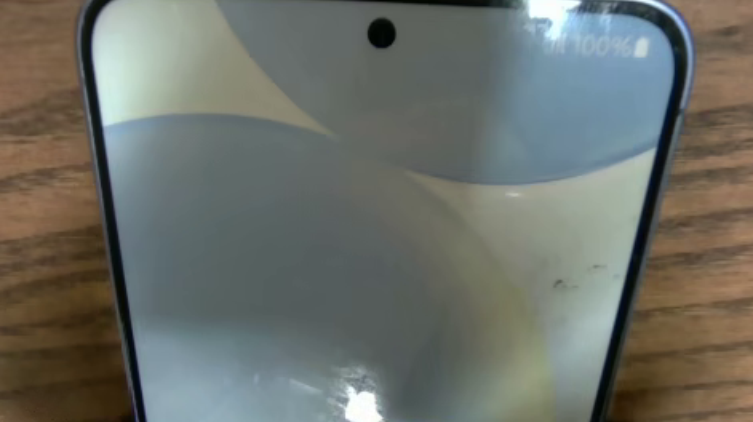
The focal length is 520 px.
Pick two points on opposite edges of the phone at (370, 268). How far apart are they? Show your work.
True size ≈ 7.8 cm
Edge pixels: (112, 268), (641, 268)
Size in the image = 641 - 112 = 529 px
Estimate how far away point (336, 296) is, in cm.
7.6
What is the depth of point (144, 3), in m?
0.064
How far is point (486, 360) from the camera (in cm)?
8.0
